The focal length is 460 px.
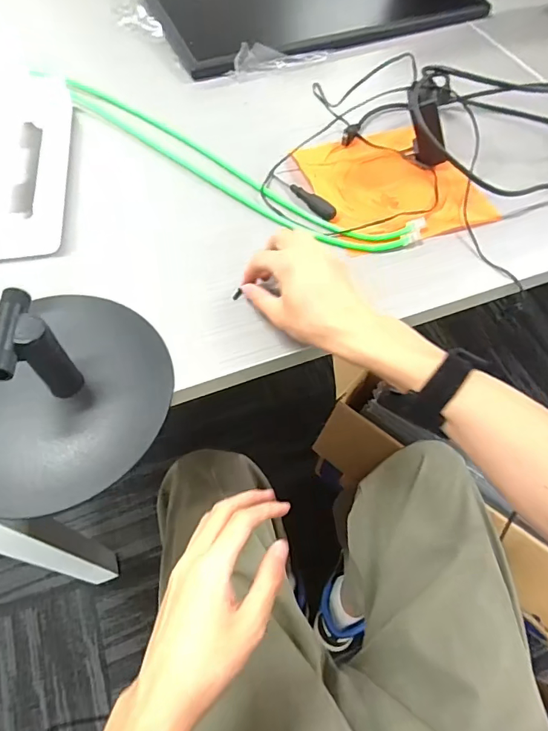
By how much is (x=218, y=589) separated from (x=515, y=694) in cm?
36.2

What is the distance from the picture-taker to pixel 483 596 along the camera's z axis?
50.0 cm

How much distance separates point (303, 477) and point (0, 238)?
2.791 feet

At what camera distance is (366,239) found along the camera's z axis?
0.512 m

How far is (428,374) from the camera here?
1.086 ft

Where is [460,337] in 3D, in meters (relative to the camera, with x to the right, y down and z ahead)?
(0.550, -0.083, 1.348)

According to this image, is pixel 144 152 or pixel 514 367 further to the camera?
pixel 514 367

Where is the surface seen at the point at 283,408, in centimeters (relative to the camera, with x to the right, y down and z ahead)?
(2.6, 11.3, 119.4)

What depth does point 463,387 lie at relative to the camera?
324mm

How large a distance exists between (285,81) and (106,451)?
0.586 metres

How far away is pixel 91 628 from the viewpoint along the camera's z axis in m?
0.960

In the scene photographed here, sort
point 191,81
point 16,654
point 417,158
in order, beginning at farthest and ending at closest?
point 16,654 → point 191,81 → point 417,158

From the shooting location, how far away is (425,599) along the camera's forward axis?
1.681ft

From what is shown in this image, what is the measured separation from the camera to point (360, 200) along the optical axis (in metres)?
0.547

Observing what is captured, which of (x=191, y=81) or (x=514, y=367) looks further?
(x=514, y=367)

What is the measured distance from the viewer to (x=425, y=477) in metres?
0.580

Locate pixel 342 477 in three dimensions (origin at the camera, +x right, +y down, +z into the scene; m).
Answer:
(0.127, 0.208, 0.847)

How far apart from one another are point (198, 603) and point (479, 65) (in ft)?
2.941

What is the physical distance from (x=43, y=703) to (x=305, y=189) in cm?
106.2

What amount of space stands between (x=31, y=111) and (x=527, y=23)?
821mm

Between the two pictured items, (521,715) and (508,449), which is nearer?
(508,449)

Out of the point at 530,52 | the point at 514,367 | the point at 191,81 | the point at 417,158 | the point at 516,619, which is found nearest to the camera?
the point at 516,619

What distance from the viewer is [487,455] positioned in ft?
1.036
